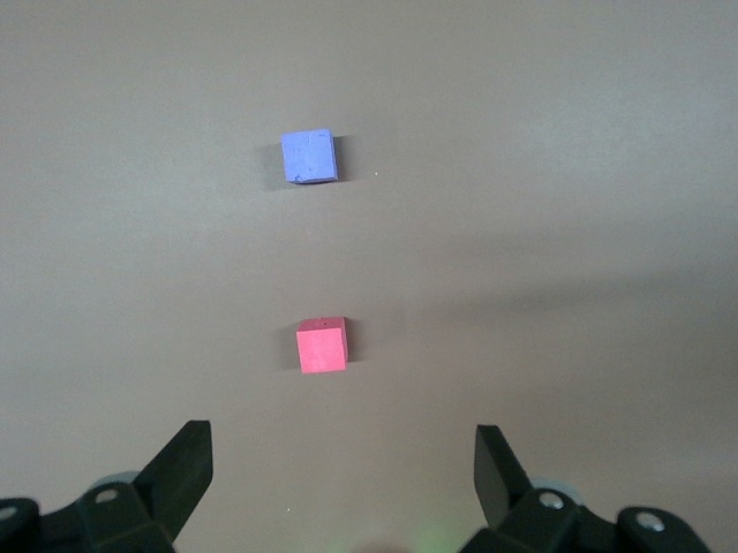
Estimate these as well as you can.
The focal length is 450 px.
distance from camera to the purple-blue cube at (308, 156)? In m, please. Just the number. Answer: 0.553
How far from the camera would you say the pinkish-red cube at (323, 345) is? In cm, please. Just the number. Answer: 59.3
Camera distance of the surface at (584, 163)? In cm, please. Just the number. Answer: 61.1
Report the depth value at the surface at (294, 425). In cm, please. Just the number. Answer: 67.3
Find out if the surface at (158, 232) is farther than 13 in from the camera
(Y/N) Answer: Y
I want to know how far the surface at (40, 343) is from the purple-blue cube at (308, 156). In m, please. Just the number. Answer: 0.485
